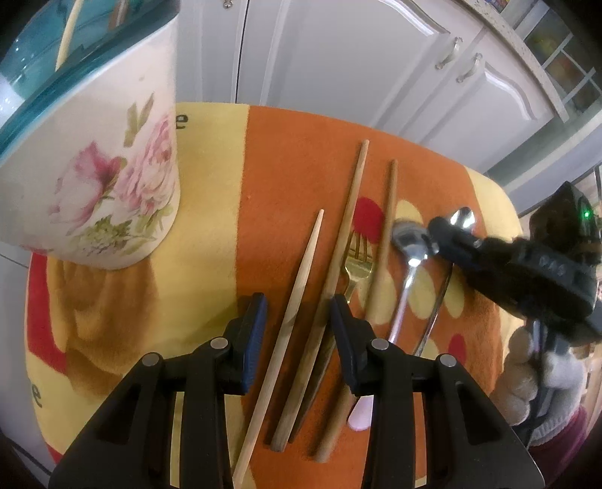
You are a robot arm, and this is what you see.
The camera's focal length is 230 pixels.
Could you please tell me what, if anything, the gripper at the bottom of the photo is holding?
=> The gripper's jaws are open and it isn't holding anything.
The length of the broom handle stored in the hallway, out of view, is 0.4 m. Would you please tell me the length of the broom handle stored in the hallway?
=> 0.4 m
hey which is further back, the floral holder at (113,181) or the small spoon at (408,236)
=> the small spoon
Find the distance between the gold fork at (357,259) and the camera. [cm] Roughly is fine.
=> 15 centimeters
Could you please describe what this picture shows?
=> A kitchen scene seen from a gripper's camera, with wooden sticks, a fork and spoons lying on a colourful patterned surface beside a floral container, and a second black gripper held by a gloved hand on the right.
